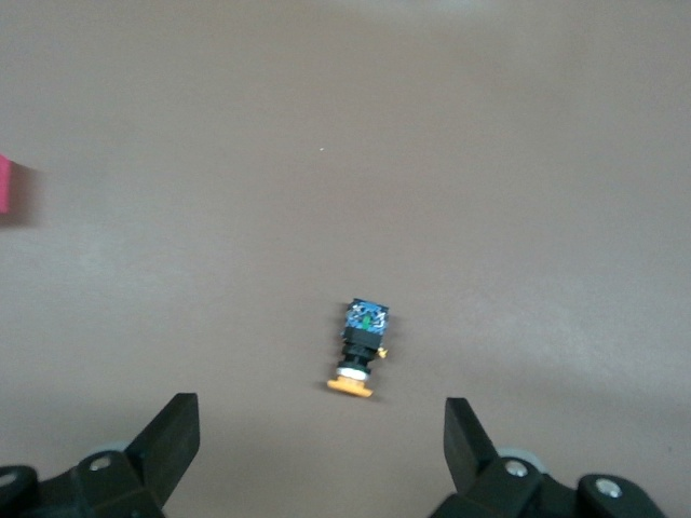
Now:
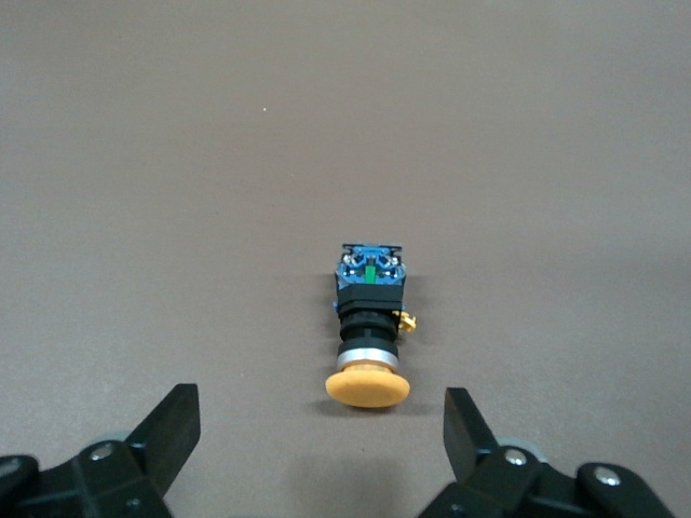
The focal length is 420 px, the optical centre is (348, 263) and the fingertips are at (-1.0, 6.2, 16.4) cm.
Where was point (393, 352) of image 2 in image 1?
[368, 372]
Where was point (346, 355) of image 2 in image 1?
[340, 370]
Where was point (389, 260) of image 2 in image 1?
[379, 314]
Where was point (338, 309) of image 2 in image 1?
[343, 337]
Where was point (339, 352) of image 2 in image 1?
[338, 366]
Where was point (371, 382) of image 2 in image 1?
[351, 391]
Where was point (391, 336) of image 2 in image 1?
[369, 360]
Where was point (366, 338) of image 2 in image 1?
[354, 363]
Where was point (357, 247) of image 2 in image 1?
[363, 302]
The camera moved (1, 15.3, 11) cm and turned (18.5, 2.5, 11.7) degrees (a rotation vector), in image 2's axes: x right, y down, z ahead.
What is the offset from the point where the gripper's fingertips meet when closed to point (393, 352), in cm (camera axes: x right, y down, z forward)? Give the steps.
Same point in image 1: (368, 372)
Lens distortion: small
Corrected for the turn = (368, 372) rotated by (-18.5, -2.5, -11.7) degrees = (391, 529)
Disparity in y = 529 - 352 = 177 px
Pixels from centre = 529 - 263 = 266 px
Depth = (focal length * move down - pixels from centre * move ahead) / disparity = (420 * 15.3 - 266 * 11) / 177 = (6426 - 2926) / 177 = 3500 / 177 = 19.8 cm
Right of the camera = (x - centre x) * depth / focal length = (393 - 348) * 19.8 / 420 = 2.1 cm
Down from the camera = (y - centre y) * depth / focal length = (352 - 263) * 19.8 / 420 = 4.2 cm
From the fingertips = (right, down, depth) - fingertips = (2.1, 4.2, 19.8) - (-1.0, 6.2, 16.4) = (3.1, -2.0, 3.4) cm
Is that point where the fingertips would close? no
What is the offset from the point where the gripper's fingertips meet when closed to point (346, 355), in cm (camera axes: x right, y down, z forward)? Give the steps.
Same point in image 1: (340, 370)
Lens distortion: small
Corrected for the turn = (340, 370) rotated by (-18.5, -2.5, -11.7) degrees = (360, 534)
Disparity in y = 534 - 355 = 179 px
Pixels from centre = 534 - 263 = 271 px
Depth = (focal length * move down - pixels from centre * move ahead) / disparity = (420 * 15.3 - 271 * 11) / 179 = (6426 - 2981) / 179 = 3445 / 179 = 19.2 cm
Right of the camera = (x - centre x) * depth / focal length = (346 - 348) * 19.2 / 420 = -0.1 cm
Down from the camera = (y - centre y) * depth / focal length = (355 - 263) * 19.2 / 420 = 4.2 cm
From the fingertips = (right, down, depth) - fingertips = (-0.1, 4.2, 19.2) - (-1.0, 6.2, 16.4) = (0.9, -2.0, 2.8) cm
Is that point where the fingertips would close? no
